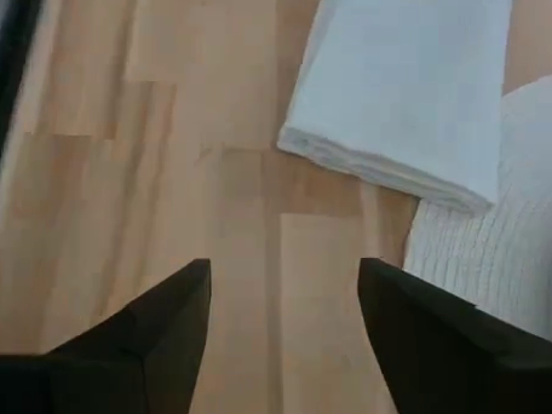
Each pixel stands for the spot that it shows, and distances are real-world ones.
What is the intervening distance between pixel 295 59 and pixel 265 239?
113mm

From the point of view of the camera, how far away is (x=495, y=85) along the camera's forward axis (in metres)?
0.224

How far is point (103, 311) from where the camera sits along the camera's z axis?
170 millimetres

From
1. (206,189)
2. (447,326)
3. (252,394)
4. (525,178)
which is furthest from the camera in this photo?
(525,178)

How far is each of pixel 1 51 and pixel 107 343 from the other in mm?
221

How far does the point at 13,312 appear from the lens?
0.535 feet

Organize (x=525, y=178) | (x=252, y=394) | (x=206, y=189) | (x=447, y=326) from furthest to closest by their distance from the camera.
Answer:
(x=525, y=178)
(x=206, y=189)
(x=252, y=394)
(x=447, y=326)

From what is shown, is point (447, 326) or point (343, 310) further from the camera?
point (343, 310)

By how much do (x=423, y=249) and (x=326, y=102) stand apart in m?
0.089

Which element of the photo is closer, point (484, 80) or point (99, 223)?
point (99, 223)

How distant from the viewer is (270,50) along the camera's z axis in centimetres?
23.6

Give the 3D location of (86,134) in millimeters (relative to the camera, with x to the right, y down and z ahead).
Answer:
(-99, -37, 197)

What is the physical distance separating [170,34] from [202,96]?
1.86 inches

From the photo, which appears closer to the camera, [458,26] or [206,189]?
[206,189]

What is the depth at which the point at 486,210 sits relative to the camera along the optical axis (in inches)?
8.33

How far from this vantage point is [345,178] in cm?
21.3

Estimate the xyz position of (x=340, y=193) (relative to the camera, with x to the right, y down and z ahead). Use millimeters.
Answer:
(34, -7, 210)

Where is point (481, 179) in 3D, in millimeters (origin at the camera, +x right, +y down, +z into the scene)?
(102, -14, 204)

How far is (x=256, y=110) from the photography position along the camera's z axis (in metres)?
0.219

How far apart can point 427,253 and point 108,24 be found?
21.9 centimetres

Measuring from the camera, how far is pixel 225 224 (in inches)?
7.61

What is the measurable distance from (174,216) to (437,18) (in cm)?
18.6

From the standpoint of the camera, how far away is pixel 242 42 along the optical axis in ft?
0.768
